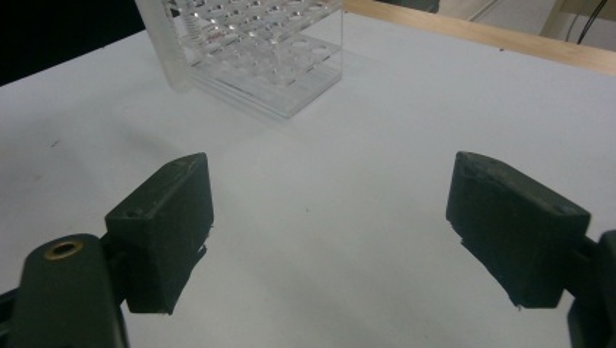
**what depth is the spot at (302, 303) at**
6.7 inches

**Check which of the spot at (365, 94) and the spot at (427, 312) is farther from the camera.**
the spot at (365, 94)

**Estimate the camera's range to the spot at (295, 171).**
9.2 inches

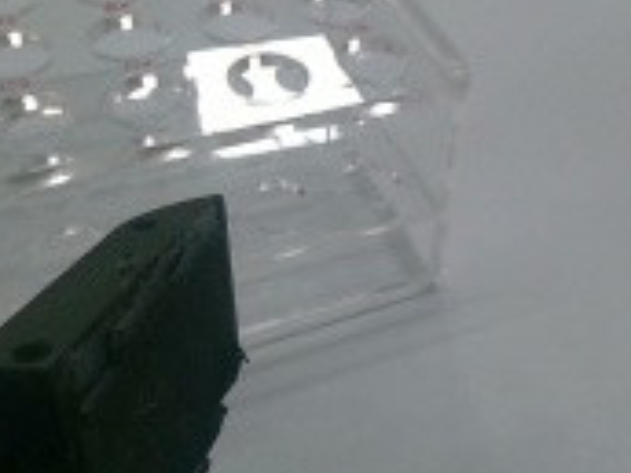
**what depth is the spot at (376, 144) at**
7.3 inches

**Check which of the spot at (188, 262) and the spot at (265, 166) is farther from the camera.**
the spot at (265, 166)

**Estimate the camera's range to the spot at (122, 291).**
3.1 inches

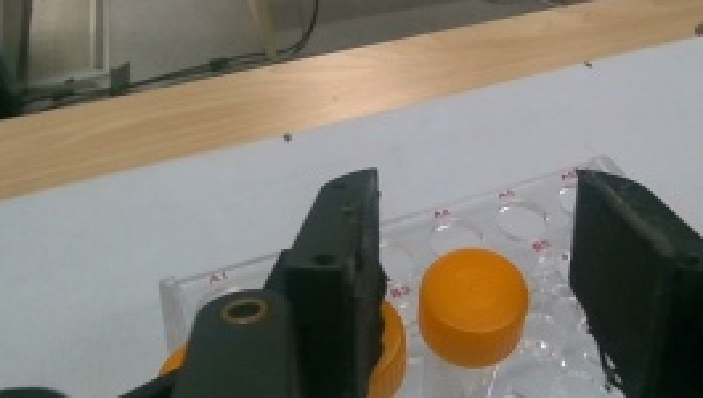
**what depth is the spot at (399, 99) at**
14.9 inches

**Check which of the spot at (515, 1) and the spot at (476, 136) is farther from the camera.**
the spot at (515, 1)

**Estimate the camera's range to the spot at (11, 258).**
11.1 inches

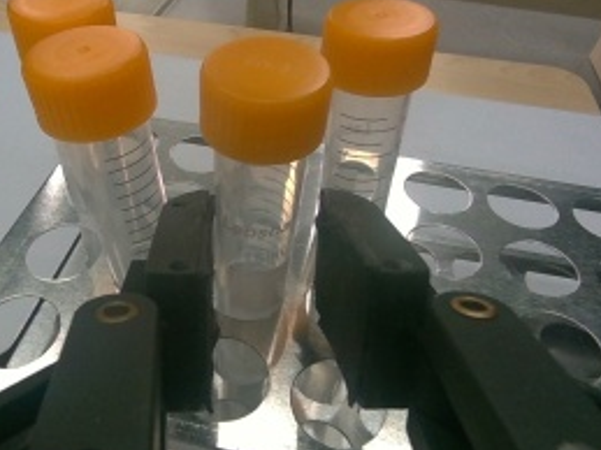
**what depth is the spot at (495, 140) at**
12.0 inches

**Check which of the spot at (177, 8) and the spot at (416, 325) is farther from the camera.**
the spot at (177, 8)

**Estimate the camera's range to the spot at (409, 353).**
3.1 inches

